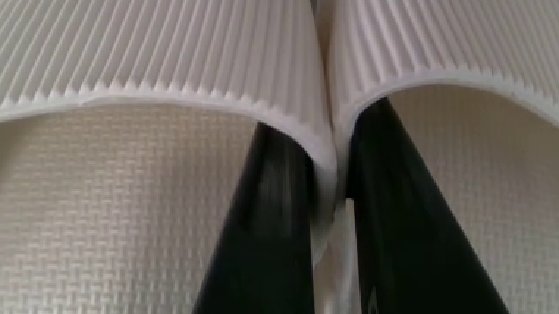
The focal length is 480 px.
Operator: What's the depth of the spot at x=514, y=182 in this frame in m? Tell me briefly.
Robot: Roughly 0.131m from the viewpoint.
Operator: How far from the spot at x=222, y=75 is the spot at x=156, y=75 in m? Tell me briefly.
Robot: Roughly 0.012m.
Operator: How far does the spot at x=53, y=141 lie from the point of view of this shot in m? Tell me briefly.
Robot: Looks like 0.132m.
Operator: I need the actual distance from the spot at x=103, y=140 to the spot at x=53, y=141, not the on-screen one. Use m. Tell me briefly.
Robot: Close to 0.014m.
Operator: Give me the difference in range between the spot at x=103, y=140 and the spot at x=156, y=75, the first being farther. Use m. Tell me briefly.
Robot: 0.042m behind.
